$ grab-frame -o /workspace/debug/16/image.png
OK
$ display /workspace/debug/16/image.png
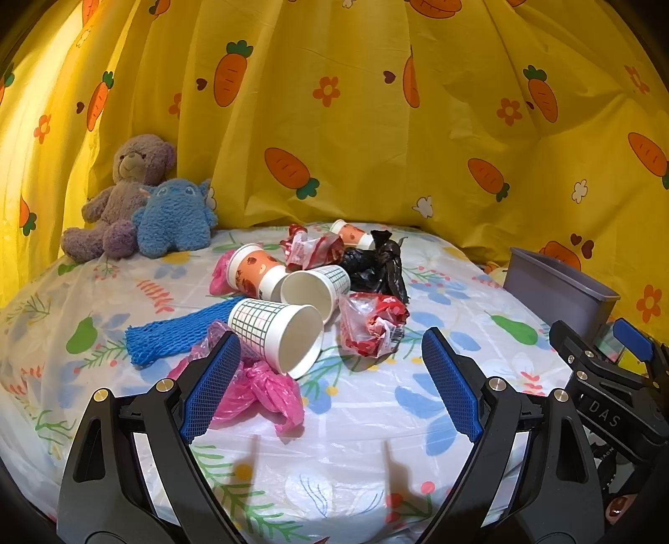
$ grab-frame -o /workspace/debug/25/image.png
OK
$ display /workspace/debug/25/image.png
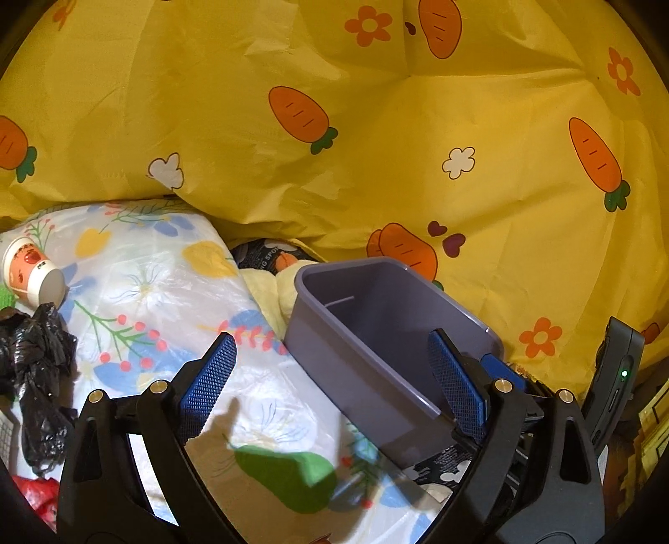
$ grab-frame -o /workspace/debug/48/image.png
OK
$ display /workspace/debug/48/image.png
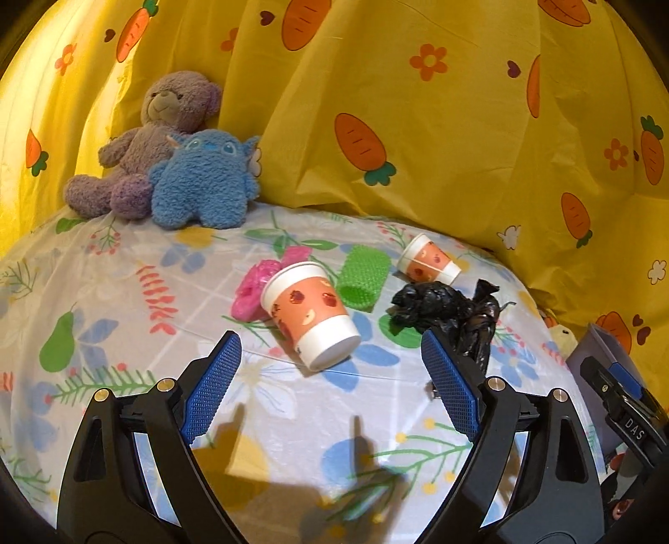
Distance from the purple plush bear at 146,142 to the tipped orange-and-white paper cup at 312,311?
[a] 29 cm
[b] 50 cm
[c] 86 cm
b
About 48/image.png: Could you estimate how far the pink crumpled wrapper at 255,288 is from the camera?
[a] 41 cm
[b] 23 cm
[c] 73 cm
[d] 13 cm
b
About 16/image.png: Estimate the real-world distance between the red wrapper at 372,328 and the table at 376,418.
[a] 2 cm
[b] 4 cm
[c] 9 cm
c
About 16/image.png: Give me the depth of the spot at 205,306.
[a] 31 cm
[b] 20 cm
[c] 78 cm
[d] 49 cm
a
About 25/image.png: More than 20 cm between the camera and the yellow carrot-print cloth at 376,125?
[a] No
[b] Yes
b
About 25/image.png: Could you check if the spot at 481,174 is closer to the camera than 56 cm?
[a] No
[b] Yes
b
